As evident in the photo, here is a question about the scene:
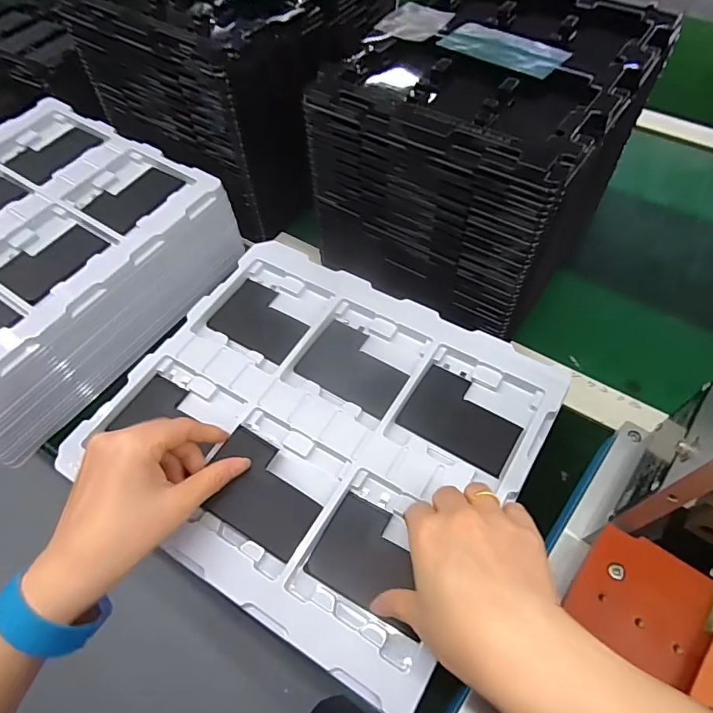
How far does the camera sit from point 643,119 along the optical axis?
65.6 centimetres

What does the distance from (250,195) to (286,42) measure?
13.8cm

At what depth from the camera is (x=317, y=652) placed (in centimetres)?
28.3

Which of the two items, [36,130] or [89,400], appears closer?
[89,400]

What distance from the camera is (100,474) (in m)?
0.281

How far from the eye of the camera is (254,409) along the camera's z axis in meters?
0.381

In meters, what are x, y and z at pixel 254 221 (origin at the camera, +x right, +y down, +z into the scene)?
(-0.113, -0.146, 0.539)

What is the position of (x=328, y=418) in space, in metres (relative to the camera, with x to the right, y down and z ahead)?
(-0.022, 0.050, 0.370)

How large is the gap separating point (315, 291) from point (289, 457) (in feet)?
0.553

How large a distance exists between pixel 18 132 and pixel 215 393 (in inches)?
15.74

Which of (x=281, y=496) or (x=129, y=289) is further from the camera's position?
(x=129, y=289)

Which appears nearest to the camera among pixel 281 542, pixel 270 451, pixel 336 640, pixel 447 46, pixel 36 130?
pixel 336 640

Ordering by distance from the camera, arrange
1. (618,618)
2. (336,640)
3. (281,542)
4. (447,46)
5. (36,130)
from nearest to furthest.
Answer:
(618,618) < (336,640) < (281,542) < (447,46) < (36,130)

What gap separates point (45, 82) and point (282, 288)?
410 millimetres

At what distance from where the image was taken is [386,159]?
1.272ft

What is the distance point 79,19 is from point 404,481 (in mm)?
524

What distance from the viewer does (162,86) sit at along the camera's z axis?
475 mm

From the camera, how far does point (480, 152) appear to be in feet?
1.128

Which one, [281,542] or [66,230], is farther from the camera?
[66,230]

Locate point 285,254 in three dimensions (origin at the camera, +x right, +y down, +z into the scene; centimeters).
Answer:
(-6.8, -9.6, 46.6)

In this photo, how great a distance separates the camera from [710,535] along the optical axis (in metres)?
0.242

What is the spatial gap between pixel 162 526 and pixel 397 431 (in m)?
0.180

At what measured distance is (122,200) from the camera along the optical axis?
48.6cm
